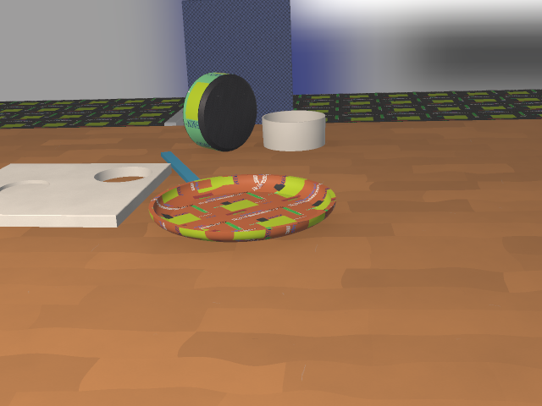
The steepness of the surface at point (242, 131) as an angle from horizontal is 90 degrees.
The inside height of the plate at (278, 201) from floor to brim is 1.2 cm.
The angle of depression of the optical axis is 18 degrees.
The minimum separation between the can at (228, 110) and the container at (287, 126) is 0.6 cm.
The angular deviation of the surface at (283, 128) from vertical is 1 degree.
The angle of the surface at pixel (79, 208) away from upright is 90 degrees.
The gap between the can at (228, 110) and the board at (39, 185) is 6.3 cm.
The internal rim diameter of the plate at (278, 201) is 14.0 cm.
